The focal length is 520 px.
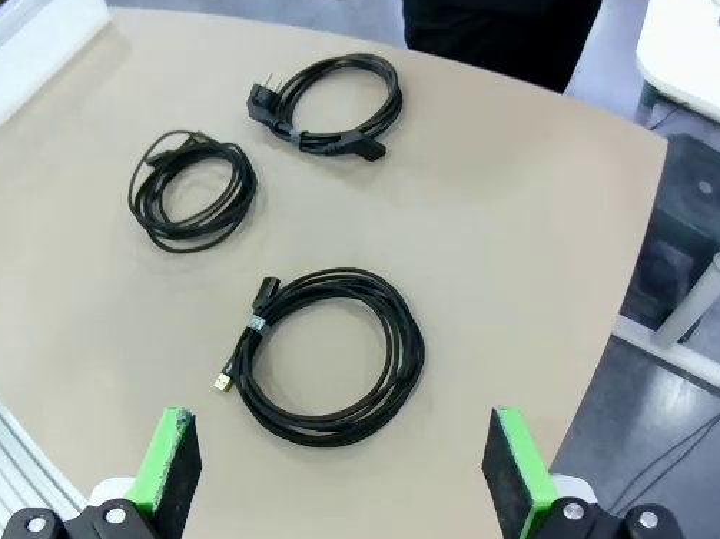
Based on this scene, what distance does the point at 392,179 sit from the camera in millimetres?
497

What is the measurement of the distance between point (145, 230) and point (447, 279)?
1.055 ft

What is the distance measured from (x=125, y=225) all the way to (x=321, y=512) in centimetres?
37.3

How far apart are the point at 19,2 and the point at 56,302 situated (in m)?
0.688

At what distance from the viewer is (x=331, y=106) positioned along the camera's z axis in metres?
0.562

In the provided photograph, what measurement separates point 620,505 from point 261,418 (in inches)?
42.65

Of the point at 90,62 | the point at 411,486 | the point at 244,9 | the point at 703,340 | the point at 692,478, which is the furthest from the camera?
the point at 244,9

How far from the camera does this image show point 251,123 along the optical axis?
57.3 cm

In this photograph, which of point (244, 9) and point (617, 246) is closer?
point (617, 246)

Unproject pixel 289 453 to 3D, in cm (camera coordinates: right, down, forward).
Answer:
(-5.4, 14.5, 38.8)

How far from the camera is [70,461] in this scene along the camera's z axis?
41.2cm

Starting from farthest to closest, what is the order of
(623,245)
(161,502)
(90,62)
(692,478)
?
1. (692,478)
2. (90,62)
3. (623,245)
4. (161,502)

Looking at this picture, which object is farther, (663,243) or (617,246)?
(663,243)

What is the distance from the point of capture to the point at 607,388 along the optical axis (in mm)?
1204

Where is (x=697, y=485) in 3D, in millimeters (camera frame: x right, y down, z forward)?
(865, 529, 1034)

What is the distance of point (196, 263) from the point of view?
0.491m

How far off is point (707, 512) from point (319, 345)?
1.207 m

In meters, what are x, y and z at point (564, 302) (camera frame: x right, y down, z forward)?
(0.171, 0.026, 0.410)

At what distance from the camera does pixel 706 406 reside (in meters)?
1.119

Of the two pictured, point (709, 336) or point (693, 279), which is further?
point (709, 336)

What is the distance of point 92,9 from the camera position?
73.6 centimetres

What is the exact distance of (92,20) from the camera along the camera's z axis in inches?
29.52

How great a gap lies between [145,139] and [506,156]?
0.428 m
